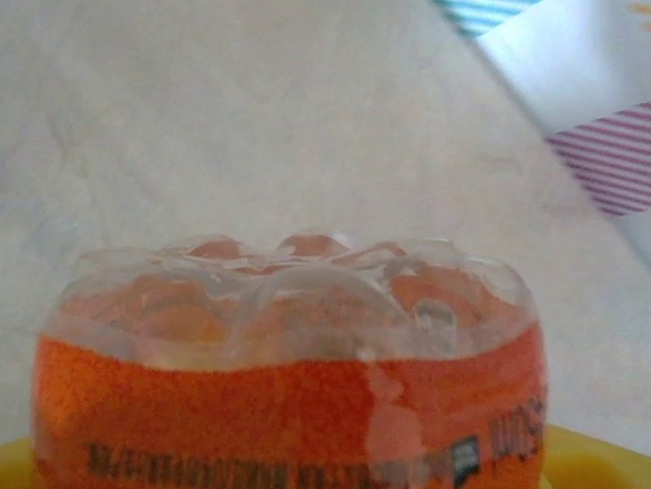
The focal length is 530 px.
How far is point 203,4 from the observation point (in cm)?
21.5

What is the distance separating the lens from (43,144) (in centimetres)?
16.9

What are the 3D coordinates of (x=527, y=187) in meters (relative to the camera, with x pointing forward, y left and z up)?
(0.334, -0.125, 0.036)

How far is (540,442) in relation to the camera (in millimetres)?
73

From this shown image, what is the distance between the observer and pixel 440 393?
67 millimetres

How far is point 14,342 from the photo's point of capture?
0.156 meters

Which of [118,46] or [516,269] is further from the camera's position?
[516,269]

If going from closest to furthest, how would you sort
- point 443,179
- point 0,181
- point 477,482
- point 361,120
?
point 477,482 → point 0,181 → point 361,120 → point 443,179

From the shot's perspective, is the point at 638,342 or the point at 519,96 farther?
the point at 638,342

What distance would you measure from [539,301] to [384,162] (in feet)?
0.450

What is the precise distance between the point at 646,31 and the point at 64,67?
0.287 metres

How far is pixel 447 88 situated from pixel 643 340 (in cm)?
24.0

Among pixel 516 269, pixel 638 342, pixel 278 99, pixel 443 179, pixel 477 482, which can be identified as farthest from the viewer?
pixel 638 342

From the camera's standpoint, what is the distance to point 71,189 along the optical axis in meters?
0.173

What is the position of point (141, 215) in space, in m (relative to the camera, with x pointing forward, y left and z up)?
(0.186, 0.067, 0.010)

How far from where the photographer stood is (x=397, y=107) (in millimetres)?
276

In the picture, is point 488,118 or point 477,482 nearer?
point 477,482

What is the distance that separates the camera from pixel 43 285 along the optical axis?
16.3cm

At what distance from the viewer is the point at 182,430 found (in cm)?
6.2

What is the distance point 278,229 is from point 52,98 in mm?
98

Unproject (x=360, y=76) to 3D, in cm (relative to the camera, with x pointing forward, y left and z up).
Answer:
(26.3, -1.7, 8.4)

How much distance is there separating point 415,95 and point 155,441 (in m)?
0.256

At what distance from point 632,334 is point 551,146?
0.476 feet
